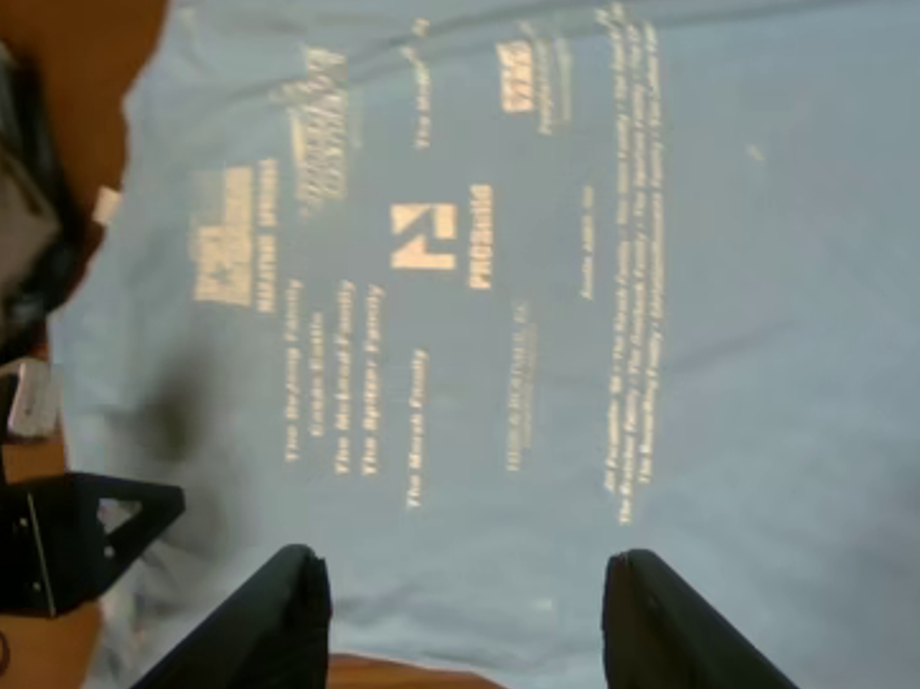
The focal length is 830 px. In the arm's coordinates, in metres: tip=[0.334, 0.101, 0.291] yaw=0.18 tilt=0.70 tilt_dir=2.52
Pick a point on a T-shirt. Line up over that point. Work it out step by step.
T-shirt: pixel (700, 227)
Spot straight below the gripper: (815, 406)
Error right in the image ≈ -0.050 m
Error up in the image ≈ 0.079 m
Image right, in the arm's axes = (cos(yaw), sin(yaw)) = (cos(0.18), sin(0.18)) = (0.984, 0.179)
Image up, in the arm's axes = (-sin(yaw), cos(yaw)) = (-0.179, 0.984)
Move = error right · image right + error up · image up = -0.050 · (0.984, 0.179) + 0.079 · (-0.179, 0.984) = (-0.063, 0.069) m
Target = tip + move = (0.334, 0.101) + (-0.063, 0.069) = (0.271, 0.170) m
Length of the move = √((-0.063)² + 0.069²) = 0.093 m
Lined up before moving (within 0.02 m)? 0.093 ≥ 0.02, so no
